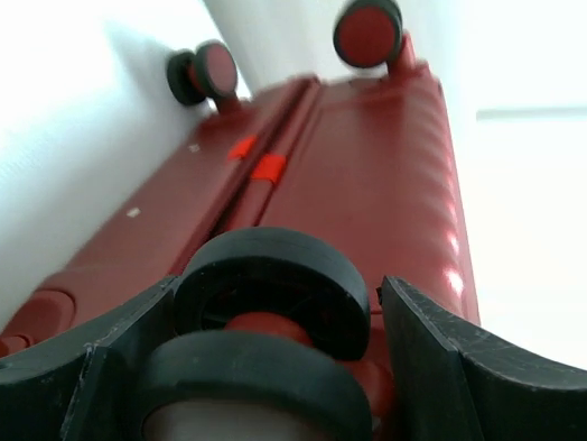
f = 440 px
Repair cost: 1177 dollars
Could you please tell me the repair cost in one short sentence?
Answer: The repair cost is 1177 dollars.
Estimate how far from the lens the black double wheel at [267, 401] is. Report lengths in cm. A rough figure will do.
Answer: 8
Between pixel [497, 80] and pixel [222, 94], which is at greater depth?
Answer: pixel [497, 80]
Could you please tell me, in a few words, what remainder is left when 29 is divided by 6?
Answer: A remainder of 5
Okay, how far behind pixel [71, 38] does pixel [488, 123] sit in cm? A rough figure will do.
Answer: 34
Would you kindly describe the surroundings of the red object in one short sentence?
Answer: It is surrounded by plain, white, wall-like surfaces.
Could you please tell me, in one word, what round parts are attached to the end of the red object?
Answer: Wheels
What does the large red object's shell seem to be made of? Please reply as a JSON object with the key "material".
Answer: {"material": "plastic"}
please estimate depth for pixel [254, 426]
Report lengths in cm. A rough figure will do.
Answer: 8
